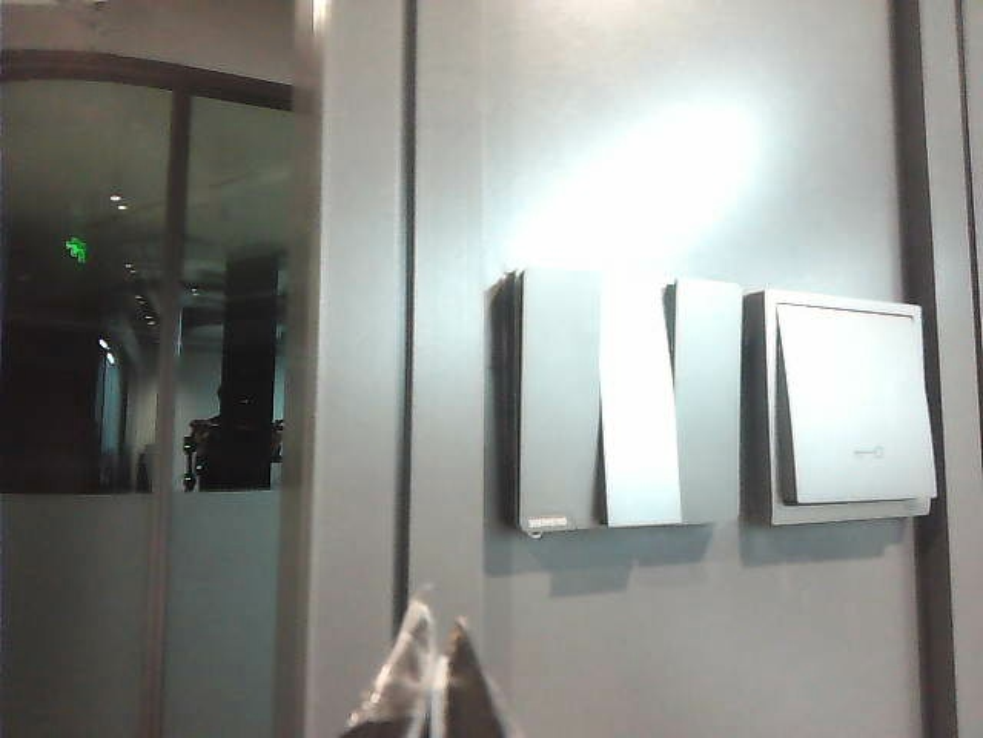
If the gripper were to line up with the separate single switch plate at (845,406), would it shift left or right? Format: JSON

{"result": "right"}

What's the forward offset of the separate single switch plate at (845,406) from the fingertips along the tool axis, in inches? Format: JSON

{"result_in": 6.7}

